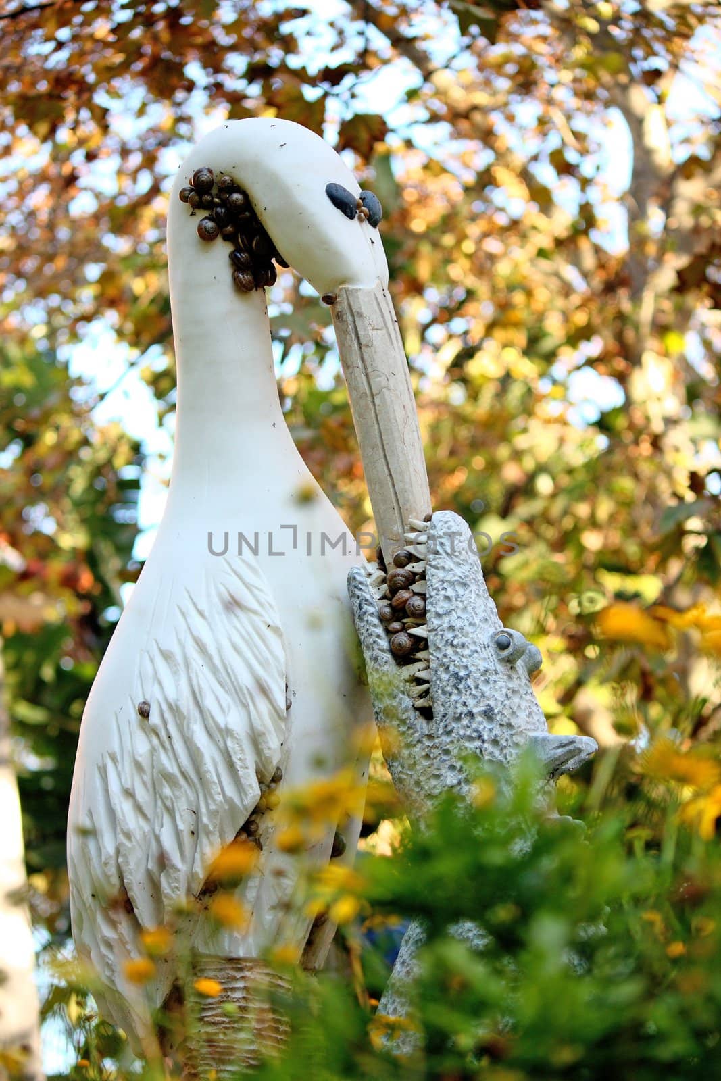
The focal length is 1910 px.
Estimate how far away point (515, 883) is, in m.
1.396
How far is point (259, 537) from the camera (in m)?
1.972
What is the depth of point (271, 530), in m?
1.980
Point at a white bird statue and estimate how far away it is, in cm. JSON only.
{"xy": [224, 586], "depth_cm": 193.1}
